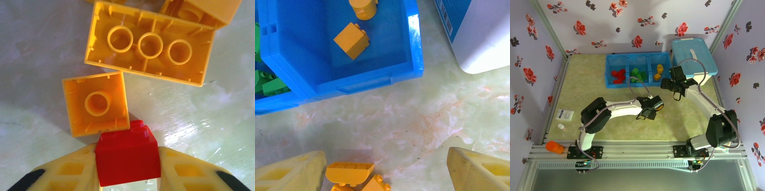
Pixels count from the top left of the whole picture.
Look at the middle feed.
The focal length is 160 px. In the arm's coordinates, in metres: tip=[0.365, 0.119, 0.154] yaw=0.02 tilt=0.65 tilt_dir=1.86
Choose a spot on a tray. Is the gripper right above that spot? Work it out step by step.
Tray: pixel (414, 48)
Going straight down, the gripper lands at: (405, 138)
Offset right in the picture ≈ 0.022 m
Offset up in the picture ≈ 0.097 m
Picture right, in the arm's axes = (cos(yaw), sin(yaw)) = (cos(0.02), sin(0.02)) = (1.000, 0.020)
Picture up, in the arm's axes = (-sin(yaw), cos(yaw)) = (-0.020, 1.000)
Move = offset right × picture right + offset up × picture up = 0.022 × (1.000, 0.020) + 0.097 × (-0.020, 1.000) = (0.020, 0.097) m
Goal = tip + move = (0.365, 0.119) + (0.020, 0.097) = (0.385, 0.216) m
Length of the move = √(0.020² + 0.097²) = 0.099 m
Lined up (within 0.02 m)? 0.099 ≥ 0.02, so no
